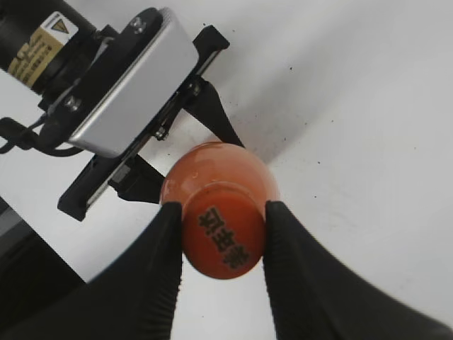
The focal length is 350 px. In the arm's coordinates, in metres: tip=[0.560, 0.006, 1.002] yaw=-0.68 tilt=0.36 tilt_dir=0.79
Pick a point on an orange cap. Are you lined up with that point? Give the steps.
Orange cap: pixel (225, 240)
Going straight down, the gripper lands at: (224, 229)
Error right in the image ≈ 0.000 m
Error up in the image ≈ 0.000 m
Image right, in the arm's axes = (cos(yaw), sin(yaw)) = (cos(-0.68), sin(-0.68)) = (0.778, -0.629)
Image up, in the arm's axes = (-sin(yaw), cos(yaw)) = (0.629, 0.778)
Move = error right · image right + error up · image up = 0.000 · (0.778, -0.629) + 0.000 · (0.629, 0.778) = (0.000, 0.000) m
Goal = tip + move = (0.560, 0.006) + (0.000, 0.000) = (0.560, 0.006) m
Length of the move = √(0.000² + 0.000²) = 0.000 m
Lined up (within 0.02 m)? 0.000 < 0.02, so yes
